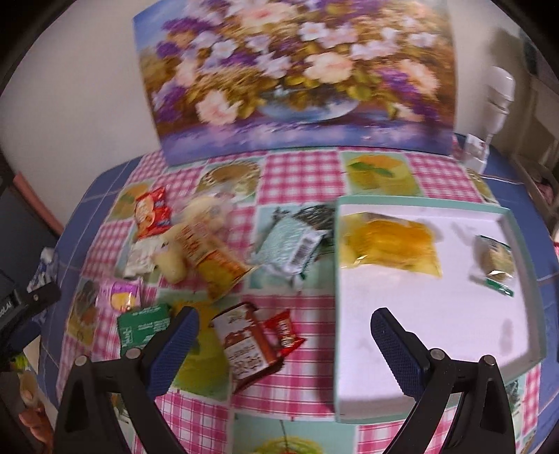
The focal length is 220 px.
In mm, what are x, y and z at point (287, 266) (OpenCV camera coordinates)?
(4, 20, 210)

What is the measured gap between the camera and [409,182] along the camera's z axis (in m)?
0.278

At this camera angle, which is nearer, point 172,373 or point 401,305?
point 172,373

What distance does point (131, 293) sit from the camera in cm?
21.5

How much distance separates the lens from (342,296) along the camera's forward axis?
8.09 inches

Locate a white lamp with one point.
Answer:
[498,94]

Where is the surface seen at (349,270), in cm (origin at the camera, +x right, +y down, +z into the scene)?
(7.0, 2.6, 21.9)

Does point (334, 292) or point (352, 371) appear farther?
point (334, 292)

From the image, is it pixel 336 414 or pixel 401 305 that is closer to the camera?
pixel 336 414

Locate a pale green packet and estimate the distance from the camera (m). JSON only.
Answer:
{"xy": [289, 246], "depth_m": 0.219}

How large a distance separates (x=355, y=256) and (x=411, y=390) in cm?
14.8

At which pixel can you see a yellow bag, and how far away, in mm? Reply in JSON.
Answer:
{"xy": [391, 246], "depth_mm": 188}

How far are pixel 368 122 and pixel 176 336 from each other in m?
0.387

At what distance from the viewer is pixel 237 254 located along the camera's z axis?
257 millimetres

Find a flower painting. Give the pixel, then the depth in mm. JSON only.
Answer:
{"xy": [297, 77], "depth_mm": 267}

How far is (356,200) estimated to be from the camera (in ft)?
0.786

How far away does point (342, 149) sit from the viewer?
0.338 meters

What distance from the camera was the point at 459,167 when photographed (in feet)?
0.928

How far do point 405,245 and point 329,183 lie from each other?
0.152m

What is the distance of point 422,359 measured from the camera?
61mm

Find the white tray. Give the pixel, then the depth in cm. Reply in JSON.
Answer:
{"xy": [436, 314], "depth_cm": 17.4}

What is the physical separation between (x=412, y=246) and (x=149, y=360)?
0.217 m

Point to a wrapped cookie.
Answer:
(495, 260)
